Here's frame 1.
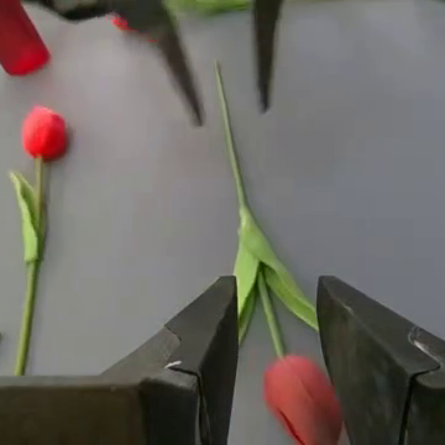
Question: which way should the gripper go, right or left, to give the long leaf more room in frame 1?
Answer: right

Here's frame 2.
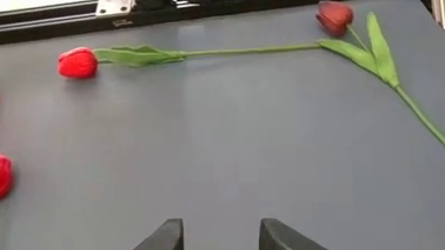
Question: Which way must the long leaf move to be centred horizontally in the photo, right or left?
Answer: left

